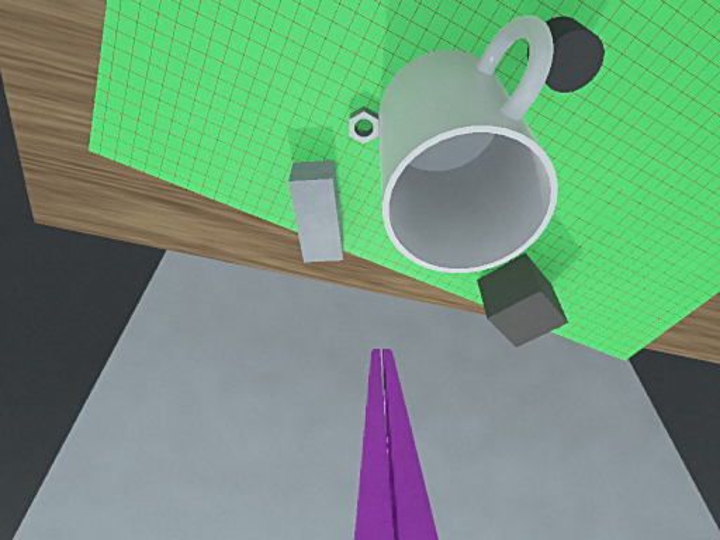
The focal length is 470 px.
Prompt: what is distance of the nut at (363, 134) to the camera
Response: approx. 31.6 cm

Prompt: How far is the cylinder at (573, 55) from where the picture was taken?
Response: approx. 25.8 cm

Prompt: please estimate depth for the mug at (473, 175)
Response: approx. 31.6 cm

